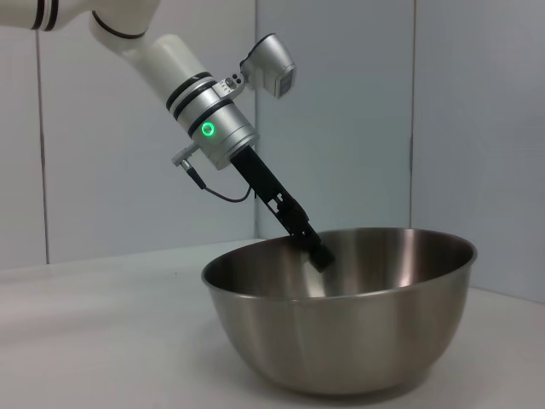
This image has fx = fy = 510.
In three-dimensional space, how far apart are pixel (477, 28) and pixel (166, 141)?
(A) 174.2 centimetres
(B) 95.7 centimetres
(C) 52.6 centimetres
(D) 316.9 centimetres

(C)

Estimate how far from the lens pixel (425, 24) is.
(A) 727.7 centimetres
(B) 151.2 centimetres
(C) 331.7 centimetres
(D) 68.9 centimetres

(D)

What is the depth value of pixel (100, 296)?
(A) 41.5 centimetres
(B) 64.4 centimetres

(B)

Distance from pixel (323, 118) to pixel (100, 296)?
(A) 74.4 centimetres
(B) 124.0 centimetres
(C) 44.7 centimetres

(C)

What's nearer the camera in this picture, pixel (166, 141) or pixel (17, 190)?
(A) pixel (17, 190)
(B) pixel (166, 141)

(A)

